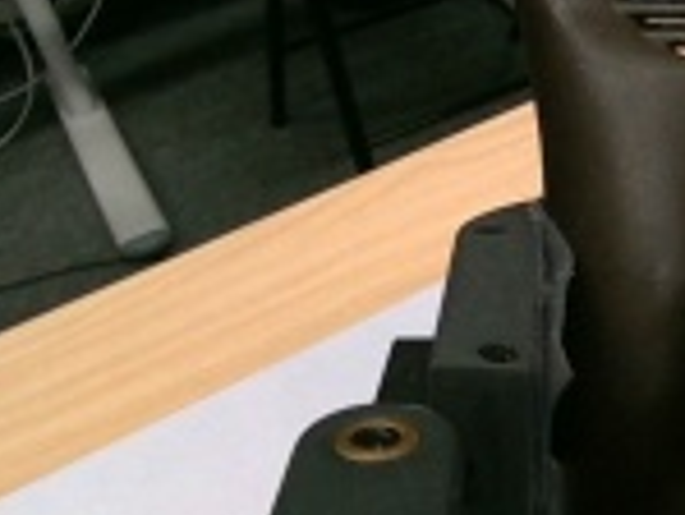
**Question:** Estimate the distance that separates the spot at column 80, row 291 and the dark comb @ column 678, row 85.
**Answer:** 135.5 centimeters

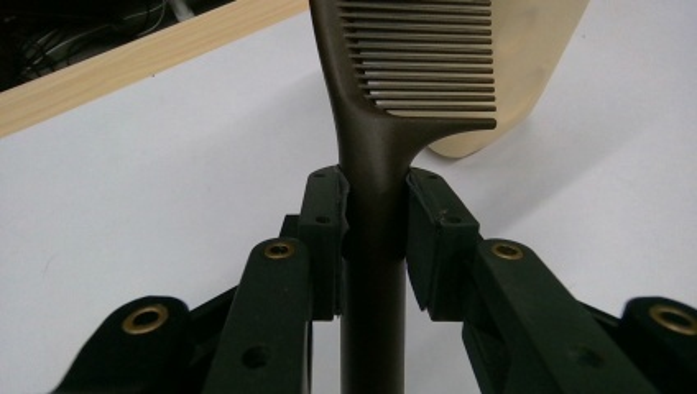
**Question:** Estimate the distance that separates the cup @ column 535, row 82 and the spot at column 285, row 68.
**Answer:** 17.9 centimeters

